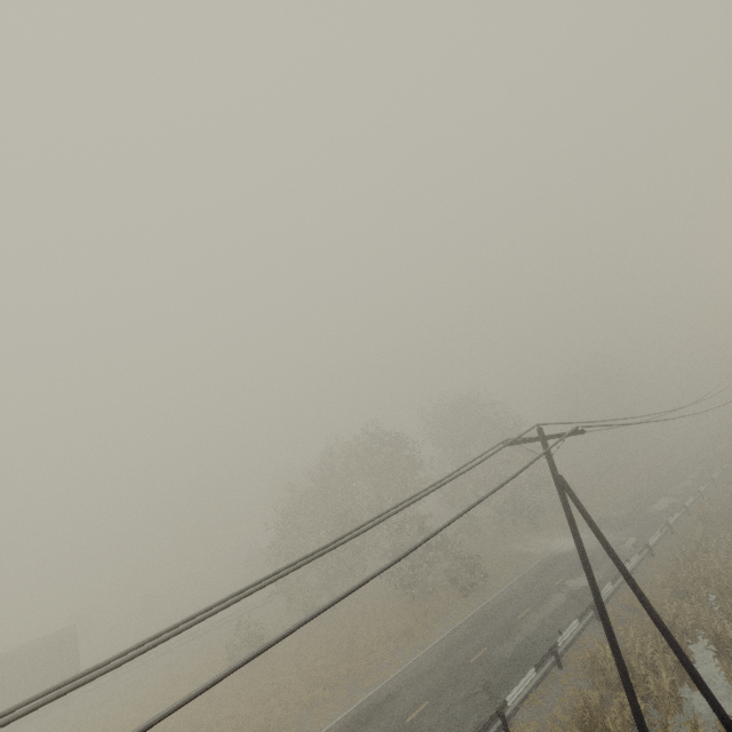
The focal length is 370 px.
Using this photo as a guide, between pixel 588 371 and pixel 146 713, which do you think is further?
pixel 588 371

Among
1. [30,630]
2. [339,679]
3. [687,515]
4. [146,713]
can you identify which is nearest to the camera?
[339,679]

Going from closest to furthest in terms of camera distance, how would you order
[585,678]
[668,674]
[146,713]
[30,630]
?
[668,674] → [585,678] → [146,713] → [30,630]

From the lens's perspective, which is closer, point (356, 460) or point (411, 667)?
point (411, 667)

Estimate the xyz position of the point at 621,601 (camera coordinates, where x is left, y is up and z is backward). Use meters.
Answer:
(-16.23, -14.92, -23.23)

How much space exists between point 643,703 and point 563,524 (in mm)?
27617

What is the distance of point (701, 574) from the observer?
73.2 ft

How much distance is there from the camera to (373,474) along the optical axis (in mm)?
32188

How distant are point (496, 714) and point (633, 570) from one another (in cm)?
1734

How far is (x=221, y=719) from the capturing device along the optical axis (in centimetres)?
2175

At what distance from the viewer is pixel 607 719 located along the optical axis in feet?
45.9

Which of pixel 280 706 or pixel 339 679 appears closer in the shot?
pixel 280 706

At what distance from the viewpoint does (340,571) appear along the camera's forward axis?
32656mm

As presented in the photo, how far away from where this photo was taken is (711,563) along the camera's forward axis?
22953 millimetres

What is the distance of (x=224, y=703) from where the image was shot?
23.5 meters
